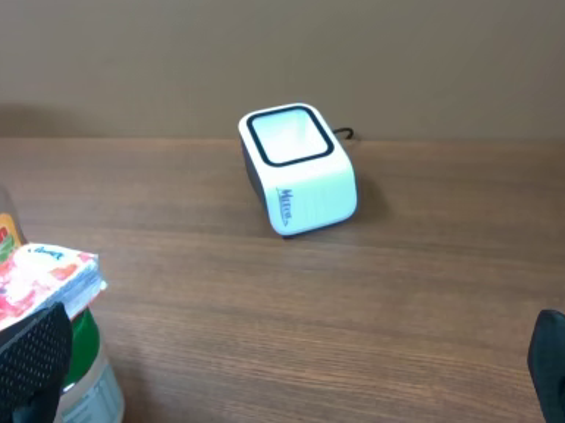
Question: Compute the distance between the fingertips and the white barcode scanner. I need it in cm.
Answer: 34.8 cm.

